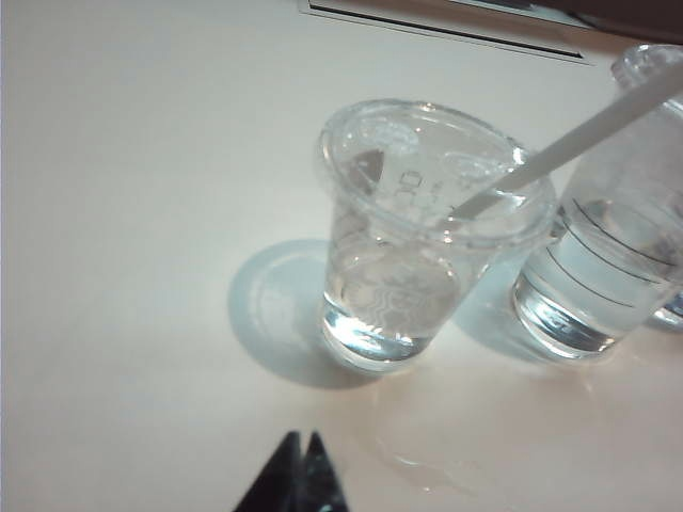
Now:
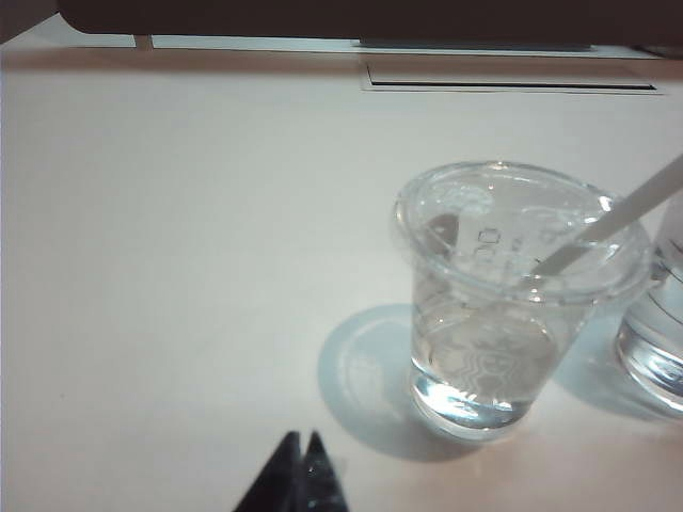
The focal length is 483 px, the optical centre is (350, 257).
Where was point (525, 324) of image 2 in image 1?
[434, 264]
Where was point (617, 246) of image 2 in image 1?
[525, 198]
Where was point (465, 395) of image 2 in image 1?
[371, 328]
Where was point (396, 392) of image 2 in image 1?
[306, 324]
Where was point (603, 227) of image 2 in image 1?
[516, 179]
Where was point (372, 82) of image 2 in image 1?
[311, 5]
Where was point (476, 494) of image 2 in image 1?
[372, 419]
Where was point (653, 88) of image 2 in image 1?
[580, 56]
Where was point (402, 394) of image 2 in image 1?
[312, 326]
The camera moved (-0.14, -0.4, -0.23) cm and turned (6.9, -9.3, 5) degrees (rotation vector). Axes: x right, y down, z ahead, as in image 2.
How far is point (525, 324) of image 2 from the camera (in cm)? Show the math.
In image 1: (434, 264)
Lens distortion: small
Corrected for the turn = (434, 264) rotated by (-6.9, 9.3, -5) degrees = (522, 313)
Shift in y = 313 − 324 = -11 px
Pixels from centre = 313 − 257 = 56 px
Depth = (focal length × move down − pixels from centre × move ahead) ÷ shift = (483 × (-0.4) − 56 × (-0.23)) ÷ (-11) = (-193.2 − (-12.88)) ÷ (-11) = -180.32 ÷ (-11) = 16.4 cm
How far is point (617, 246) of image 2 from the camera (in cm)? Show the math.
In image 1: (525, 198)
Lens distortion: small
Corrected for the turn = (525, 198) rotated by (-6.9, 9.3, -5) degrees = (614, 235)
Shift in y = 235 − 246 = -11 px
Pixels from centre = 235 − 257 = -22 px
Depth = (focal length × move down − pixels from centre × move ahead) ÷ shift = (483 × (-0.4) − (-22) × (-0.23)) ÷ (-11) = (-193.2 − 5.06) ÷ (-11) = -198.26 ÷ (-11) = 18.0 cm
